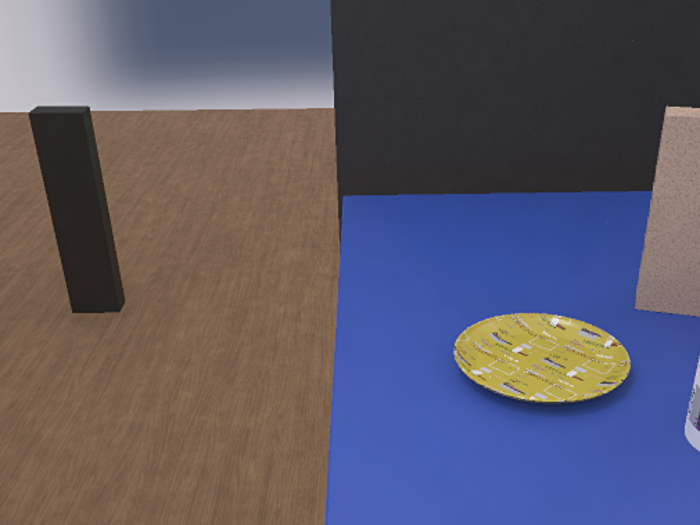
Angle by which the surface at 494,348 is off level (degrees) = 1
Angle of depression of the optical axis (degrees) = 24
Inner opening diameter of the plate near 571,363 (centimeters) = 13.9
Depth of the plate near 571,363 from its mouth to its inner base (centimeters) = 1.1
